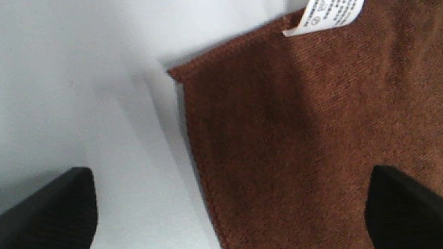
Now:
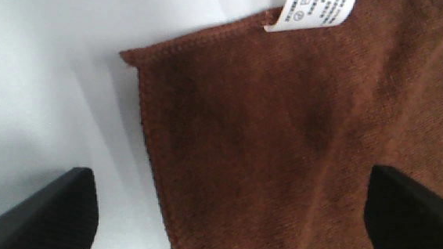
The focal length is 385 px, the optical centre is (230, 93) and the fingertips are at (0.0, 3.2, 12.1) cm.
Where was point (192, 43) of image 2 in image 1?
[222, 54]
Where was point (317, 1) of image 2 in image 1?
[332, 7]
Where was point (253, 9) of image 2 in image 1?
[270, 16]
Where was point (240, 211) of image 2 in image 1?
[276, 204]
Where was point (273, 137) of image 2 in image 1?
[299, 132]
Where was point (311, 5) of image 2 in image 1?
[327, 11]
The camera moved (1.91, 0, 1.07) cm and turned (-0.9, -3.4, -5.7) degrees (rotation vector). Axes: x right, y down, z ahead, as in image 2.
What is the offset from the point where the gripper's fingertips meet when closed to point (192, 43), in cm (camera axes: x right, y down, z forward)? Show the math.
Match in image 1: (222, 54)
Lens distortion: small
Corrected for the turn = (222, 54) rotated by (0.9, 3.4, 5.7) degrees = (249, 48)
Shift in x = 249 - 192 = 57 px
Pixels from centre = 249 - 230 = 19 px
Depth = (focal length * move right - pixels from centre * move ahead) / shift = (385 * 1.91 - 19 * 1.07) / 57 = (735.35 - 20.33) / 57 = 715.02 / 57 = 12.5 cm
Right of the camera = (x - centre x) * depth / focal length = (192 - 230) * 12.5 / 385 = -1.2 cm
Down from the camera = (y - centre y) * depth / focal length = (43 - 93) * 12.5 / 385 = -1.6 cm
From the fingertips = (right, down, depth) - fingertips = (-1.2, -1.6, 12.5) - (0.0, 3.2, 12.1) = (-1.2, -4.8, 0.4) cm
Is that point where the fingertips would close? no
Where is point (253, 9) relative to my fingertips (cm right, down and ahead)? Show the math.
Match in image 1: (270, 16)
Lens distortion: small
Corrected for the turn = (270, 16) rotated by (0.9, 3.4, 5.7) degrees = (301, 15)
Shift in x = 301 - 253 = 48 px
Pixels from centre = 301 - 230 = 71 px
Depth = (focal length * move right - pixels from centre * move ahead) / shift = (385 * 1.91 - 71 * 1.07) / 48 = (735.35 - 75.97) / 48 = 659.38 / 48 = 13.7 cm
Right of the camera = (x - centre x) * depth / focal length = (253 - 230) * 13.7 / 385 = 0.8 cm
Down from the camera = (y - centre y) * depth / focal length = (9 - 93) * 13.7 / 385 = -3.0 cm
From the fingertips = (right, down, depth) - fingertips = (0.8, -3.0, 13.7) - (0.0, 3.2, 12.1) = (0.8, -6.2, 1.6) cm
Is that point where the fingertips would close? no
